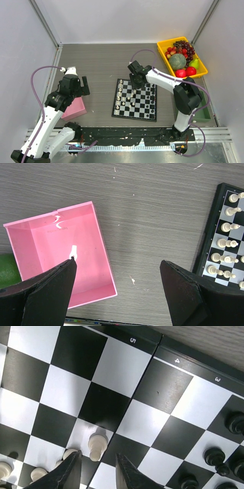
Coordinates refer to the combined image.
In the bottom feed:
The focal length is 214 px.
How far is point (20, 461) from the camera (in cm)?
19.4
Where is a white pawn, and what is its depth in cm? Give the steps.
Pixel: (97, 444)
Edges: (97, 433), (97, 460)
Size in pixels = 460 - 433 = 27 px
Physical size: about 2.2 cm
Depth = focal length * physical size / size in pixels = 214 * 2.2 / 27 = 17.4 cm
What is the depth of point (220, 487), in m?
0.190
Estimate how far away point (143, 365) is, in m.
0.146
